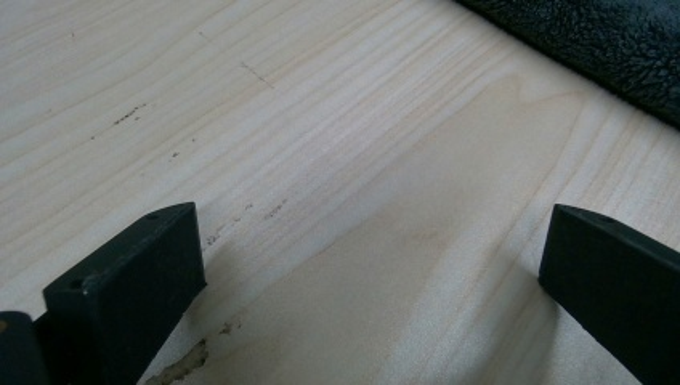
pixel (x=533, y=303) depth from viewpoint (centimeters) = 10
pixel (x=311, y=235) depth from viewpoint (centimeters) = 10
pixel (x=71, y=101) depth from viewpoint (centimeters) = 13
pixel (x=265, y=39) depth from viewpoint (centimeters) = 14
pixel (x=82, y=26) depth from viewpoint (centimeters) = 15
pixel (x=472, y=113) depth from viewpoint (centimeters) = 13
